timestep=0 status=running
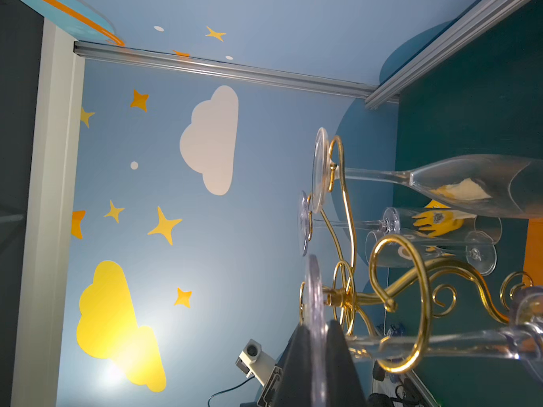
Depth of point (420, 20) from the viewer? 0.462 meters.
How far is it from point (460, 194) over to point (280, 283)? 0.720 meters.
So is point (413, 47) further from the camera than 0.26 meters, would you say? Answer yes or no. Yes.
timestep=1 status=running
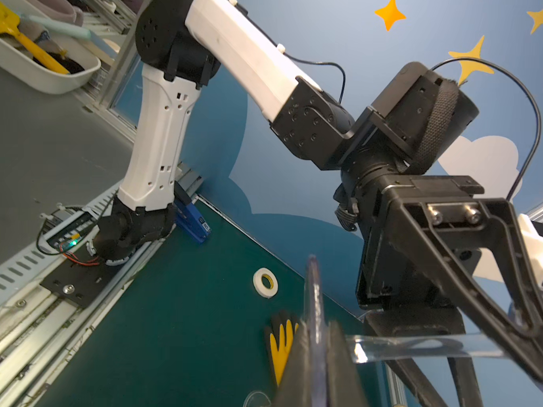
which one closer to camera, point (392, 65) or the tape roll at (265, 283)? Point (392, 65).
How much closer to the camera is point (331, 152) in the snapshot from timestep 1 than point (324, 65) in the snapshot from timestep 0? 0.464 meters.
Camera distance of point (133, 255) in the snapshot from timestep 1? 0.574 meters.
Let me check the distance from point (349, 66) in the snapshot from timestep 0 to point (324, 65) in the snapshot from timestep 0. 0.067 meters.
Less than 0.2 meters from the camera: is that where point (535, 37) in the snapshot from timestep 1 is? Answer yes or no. No.
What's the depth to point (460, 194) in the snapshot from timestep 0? 0.210 meters.
